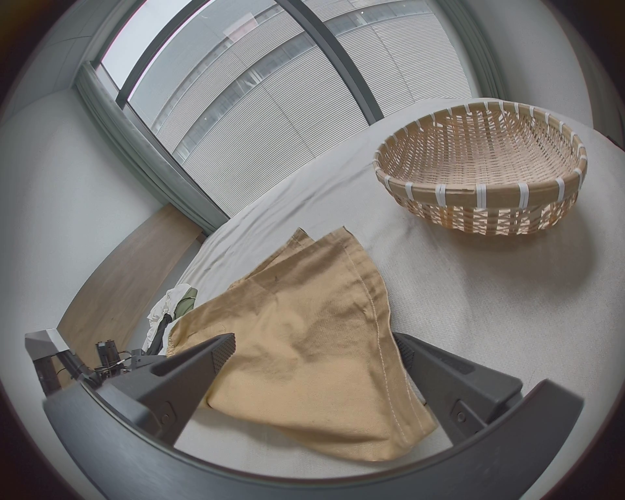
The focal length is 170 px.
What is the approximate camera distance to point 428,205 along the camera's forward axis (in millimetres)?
128

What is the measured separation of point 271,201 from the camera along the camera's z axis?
78.8 cm

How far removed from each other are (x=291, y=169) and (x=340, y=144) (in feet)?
1.43

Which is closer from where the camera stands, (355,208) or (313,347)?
(313,347)

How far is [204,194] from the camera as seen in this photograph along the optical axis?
123.4 centimetres

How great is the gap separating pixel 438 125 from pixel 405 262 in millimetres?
265

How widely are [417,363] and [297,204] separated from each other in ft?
1.60

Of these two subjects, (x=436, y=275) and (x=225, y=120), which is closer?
(x=436, y=275)

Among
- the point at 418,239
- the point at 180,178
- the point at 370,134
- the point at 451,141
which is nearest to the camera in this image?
the point at 418,239

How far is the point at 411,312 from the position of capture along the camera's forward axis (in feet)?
0.43

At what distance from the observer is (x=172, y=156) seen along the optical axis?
1.05m

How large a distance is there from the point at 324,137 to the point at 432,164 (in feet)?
3.38

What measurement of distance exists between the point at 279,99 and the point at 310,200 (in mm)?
970

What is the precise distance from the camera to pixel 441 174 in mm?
219

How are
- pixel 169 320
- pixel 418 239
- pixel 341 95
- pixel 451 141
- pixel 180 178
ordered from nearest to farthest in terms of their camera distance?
1. pixel 418 239
2. pixel 451 141
3. pixel 169 320
4. pixel 341 95
5. pixel 180 178

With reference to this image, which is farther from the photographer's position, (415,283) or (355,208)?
(355,208)

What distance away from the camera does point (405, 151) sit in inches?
9.54

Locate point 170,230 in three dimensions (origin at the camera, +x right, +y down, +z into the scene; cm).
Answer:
(-109.3, -15.7, 107.4)

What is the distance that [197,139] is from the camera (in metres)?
1.00

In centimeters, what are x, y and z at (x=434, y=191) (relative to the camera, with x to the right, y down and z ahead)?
(9.5, -4.5, 10.8)

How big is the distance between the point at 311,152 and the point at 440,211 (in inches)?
46.78

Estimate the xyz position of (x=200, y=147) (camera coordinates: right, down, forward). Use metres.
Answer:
(-0.861, -0.797, 1.042)

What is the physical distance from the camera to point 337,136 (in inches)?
40.53
